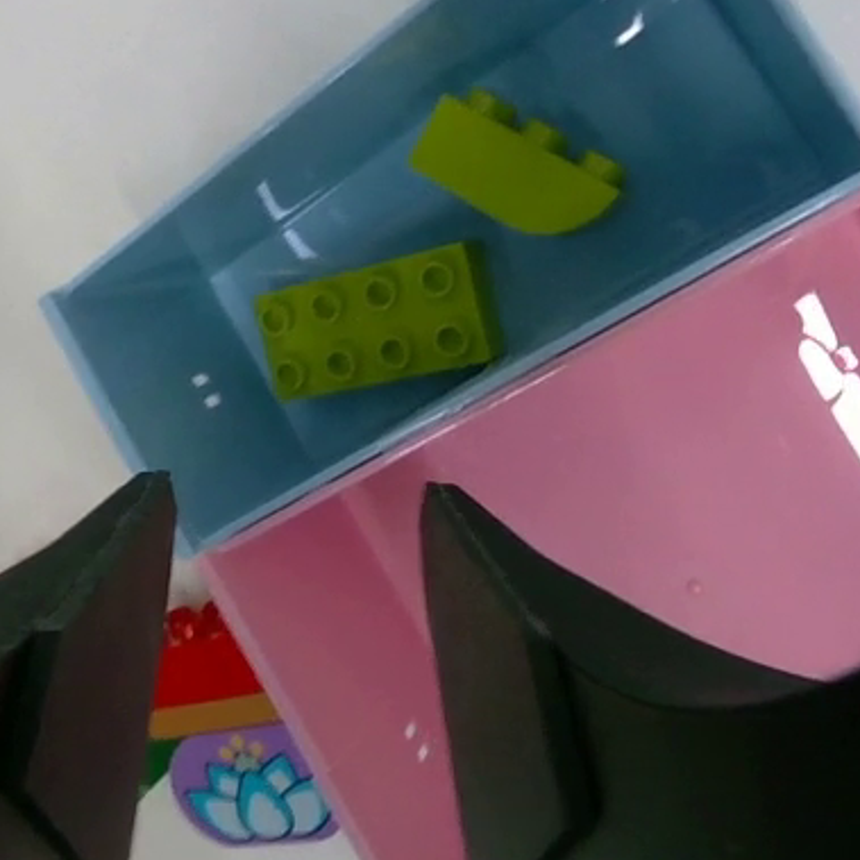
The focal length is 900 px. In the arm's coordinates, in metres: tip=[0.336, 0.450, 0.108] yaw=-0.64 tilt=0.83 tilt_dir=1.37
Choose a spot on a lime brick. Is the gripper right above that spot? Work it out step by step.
Lime brick: pixel (414, 314)
Going straight down, the gripper lands at: (383, 444)
Gap right in the image: about -0.010 m (measured in the arm's xy plane; from this camera angle, the point appears right of the landing spot)
Gap up in the image: about 0.025 m
Image right, in the arm's axes = (cos(yaw), sin(yaw)) = (cos(-0.64), sin(-0.64)) = (0.802, -0.597)
Image up, in the arm's axes = (-sin(yaw), cos(yaw)) = (0.597, 0.802)
Move = gap right * image right + gap up * image up = -0.010 * (0.802, -0.597) + 0.025 * (0.597, 0.802) = (0.007, 0.026) m
Target = tip + move = (0.336, 0.450) + (0.007, 0.026) = (0.343, 0.476) m
Length of the move = sqrt(0.007^2 + 0.026^2) = 0.027 m
Lined up (within 0.02 m)? 0.027 >= 0.02, so no
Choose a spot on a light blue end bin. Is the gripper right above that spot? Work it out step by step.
Light blue end bin: pixel (625, 17)
Going straight down, the gripper lands at: (383, 444)
Gap right in the image: about 0.040 m
Gap up in the image: about 0.100 m
Image right, in the arm's axes = (cos(yaw), sin(yaw)) = (cos(-0.64), sin(-0.64)) = (0.802, -0.597)
Image up, in the arm's axes = (-sin(yaw), cos(yaw)) = (0.597, 0.802)
Move = gap right * image right + gap up * image up = 0.040 * (0.802, -0.597) + 0.100 * (0.597, 0.802) = (0.092, 0.056) m
Target = tip + move = (0.336, 0.450) + (0.092, 0.056) = (0.428, 0.506) m
Length of the move = sqrt(0.092^2 + 0.056^2) = 0.108 m
Lined up (within 0.02 m)? 0.108 >= 0.02, so no
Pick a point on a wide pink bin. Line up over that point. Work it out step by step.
Wide pink bin: pixel (777, 459)
Going straight down, the gripper lands at: (383, 444)
Gap right in the image: about 0.080 m
Gap up in the image: about -0.010 m
Image right, in the arm's axes = (cos(yaw), sin(yaw)) = (cos(-0.64), sin(-0.64)) = (0.802, -0.597)
Image up, in the arm's axes = (-sin(yaw), cos(yaw)) = (0.597, 0.802)
Move = gap right * image right + gap up * image up = 0.080 * (0.802, -0.597) + (-0.010) * (0.597, 0.802) = (0.058, -0.056) m
Target = tip + move = (0.336, 0.450) + (0.058, -0.056) = (0.394, 0.394) m
Length of the move = sqrt(0.058^2 + (-0.056)^2) = 0.081 m
Lined up to begin with (within 0.02 m)? 0.081 >= 0.02, so no
